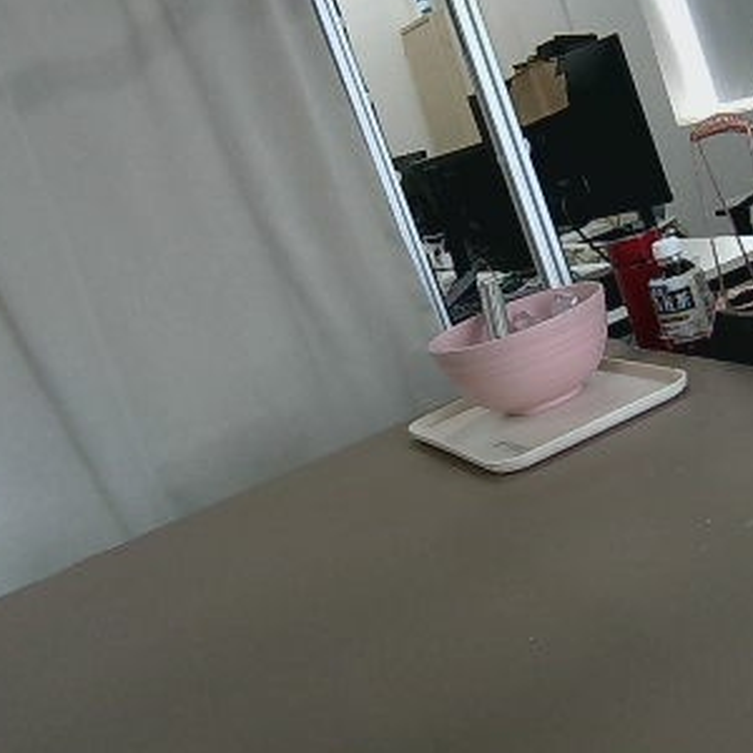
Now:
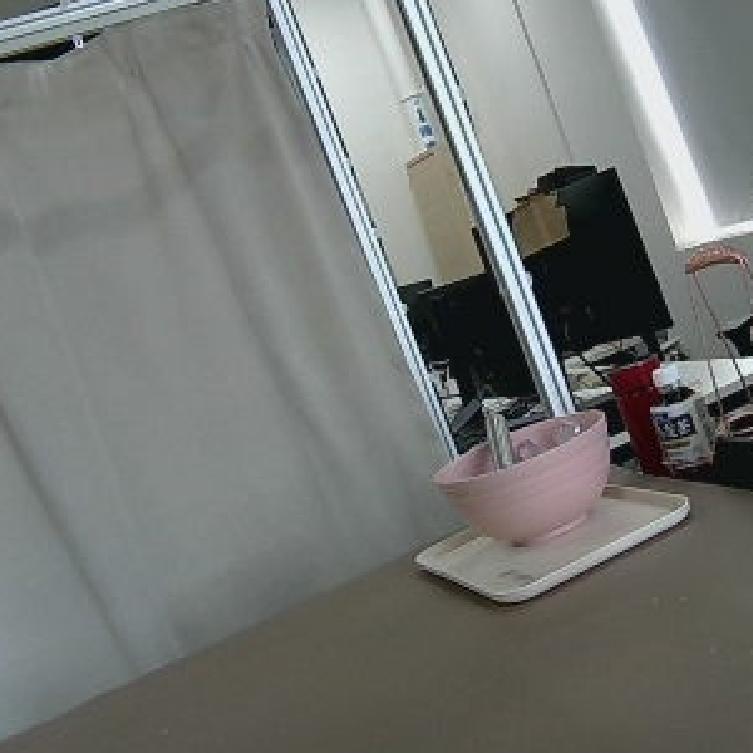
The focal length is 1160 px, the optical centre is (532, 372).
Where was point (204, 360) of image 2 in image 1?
[193, 225]
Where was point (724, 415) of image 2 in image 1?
[724, 291]
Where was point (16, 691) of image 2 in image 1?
[9, 553]
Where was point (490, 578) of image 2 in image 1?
[484, 448]
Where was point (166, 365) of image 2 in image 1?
[155, 229]
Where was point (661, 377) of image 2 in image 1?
[661, 250]
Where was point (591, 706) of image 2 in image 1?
[584, 575]
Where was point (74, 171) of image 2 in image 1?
[55, 25]
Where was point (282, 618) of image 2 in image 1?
[274, 485]
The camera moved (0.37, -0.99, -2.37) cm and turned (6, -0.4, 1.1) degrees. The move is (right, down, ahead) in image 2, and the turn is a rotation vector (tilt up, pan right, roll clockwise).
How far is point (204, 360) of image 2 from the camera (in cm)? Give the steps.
In image 1: (193, 225)
Lens distortion: small
With the camera's turn undone = (193, 225) rotated by (-6, 0.4, -1.1) degrees = (203, 354)
Shift in y = 354 − 360 = -6 px, too small to triangulate
Depth by eye ≈ 190.4 cm
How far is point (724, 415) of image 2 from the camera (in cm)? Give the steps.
In image 1: (724, 291)
Lens distortion: small
With the camera's turn undone = (724, 291) rotated by (-6, 0.4, -1.1) degrees = (732, 409)
Shift in x = 732 − 724 = 8 px, too small to triangulate
Depth by eye ≈ 132.6 cm
